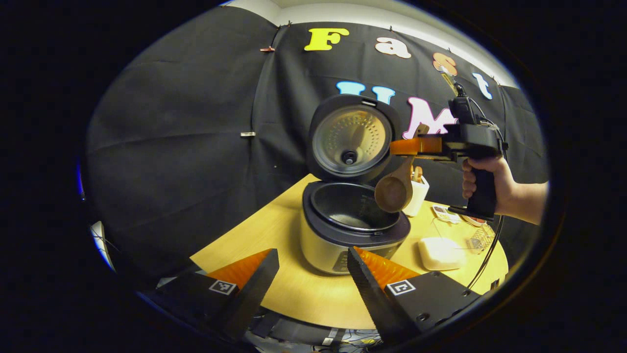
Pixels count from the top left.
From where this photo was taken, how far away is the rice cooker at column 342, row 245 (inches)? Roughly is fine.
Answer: 9
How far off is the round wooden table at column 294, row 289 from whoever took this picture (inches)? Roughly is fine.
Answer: 9
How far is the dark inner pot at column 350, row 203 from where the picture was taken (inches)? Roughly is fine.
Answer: 17
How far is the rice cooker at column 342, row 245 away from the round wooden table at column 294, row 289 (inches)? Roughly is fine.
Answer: 6
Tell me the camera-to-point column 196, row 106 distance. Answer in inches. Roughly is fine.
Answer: 19
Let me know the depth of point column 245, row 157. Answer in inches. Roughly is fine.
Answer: 35
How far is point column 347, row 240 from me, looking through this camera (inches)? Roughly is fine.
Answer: 9
